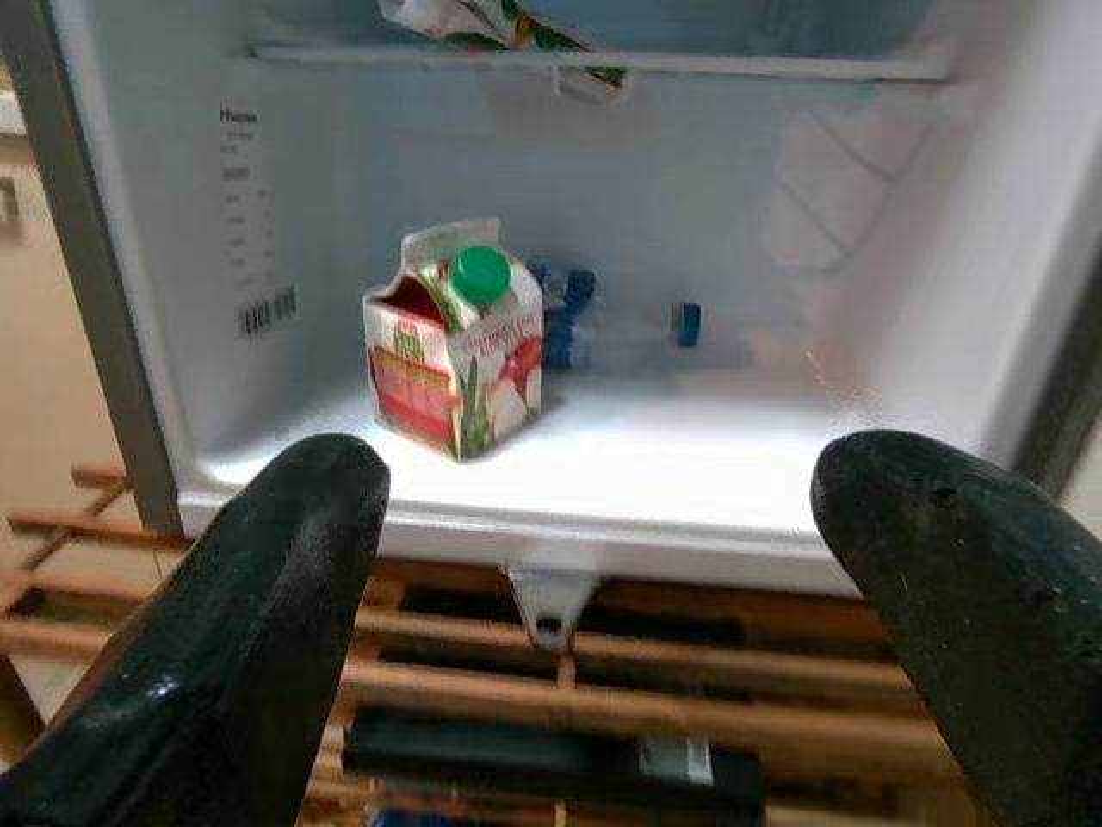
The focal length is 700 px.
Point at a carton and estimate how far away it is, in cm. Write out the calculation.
Location: (453, 362)
Edge pixels: (452, 224), (452, 455)
Size in the image = 455 - 224 = 231 px
Real size: about 11.5 cm
Depth = focal length * real size / size in the image = 700 * 11.5 / 231 = 34.8 cm
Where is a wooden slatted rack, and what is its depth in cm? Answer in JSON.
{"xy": [794, 681], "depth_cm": 29.5}
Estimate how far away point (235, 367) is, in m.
0.361
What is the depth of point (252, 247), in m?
0.367
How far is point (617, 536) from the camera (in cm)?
32.2
